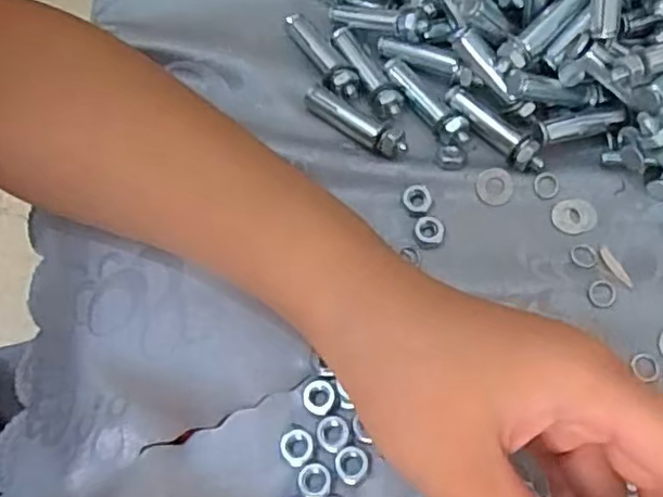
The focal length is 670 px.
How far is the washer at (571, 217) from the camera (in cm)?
29.9
